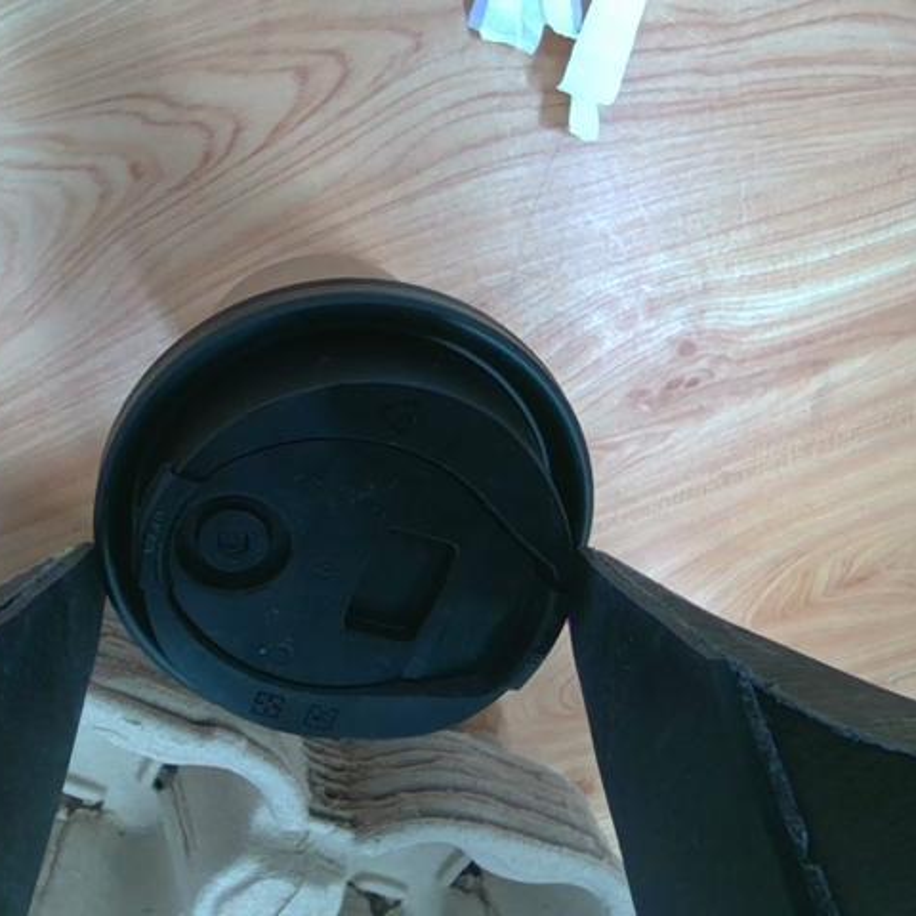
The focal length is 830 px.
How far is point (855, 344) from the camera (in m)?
0.24
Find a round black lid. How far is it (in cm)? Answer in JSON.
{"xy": [348, 485], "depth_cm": 13.0}
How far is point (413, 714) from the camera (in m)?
0.15
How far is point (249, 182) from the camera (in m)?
0.20
